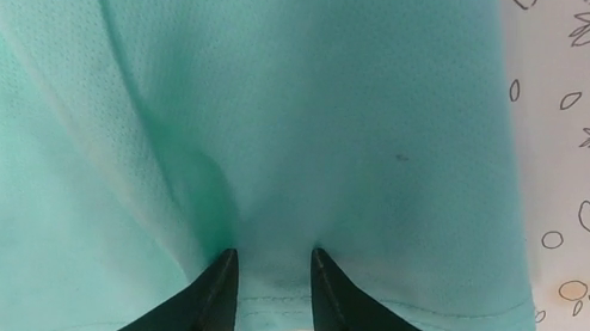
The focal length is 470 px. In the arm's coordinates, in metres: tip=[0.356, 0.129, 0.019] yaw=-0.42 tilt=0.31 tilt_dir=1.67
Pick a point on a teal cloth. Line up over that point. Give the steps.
Teal cloth: at (140, 91)
Going straight down, the gripper lands at: (274, 252)
Error right in the picture ≈ -0.038 m
Error up in the picture ≈ 0.052 m
Picture right, in the arm's axes = (cos(yaw), sin(yaw)) = (cos(-0.42), sin(-0.42)) = (0.913, -0.408)
Picture up, in the arm's axes = (-sin(yaw), cos(yaw)) = (0.408, 0.913)
Move = error right × picture right + error up × picture up = -0.038 × (0.913, -0.408) + 0.052 × (0.408, 0.913) = (-0.013, 0.063) m
New position = tip + move = (0.356, 0.129) + (-0.013, 0.063) = (0.343, 0.192) m
Distance to move = √((-0.013)² + 0.063²) = 0.064 m
Already lined up (within 0.02 m)? 0.064 ≥ 0.02, so no
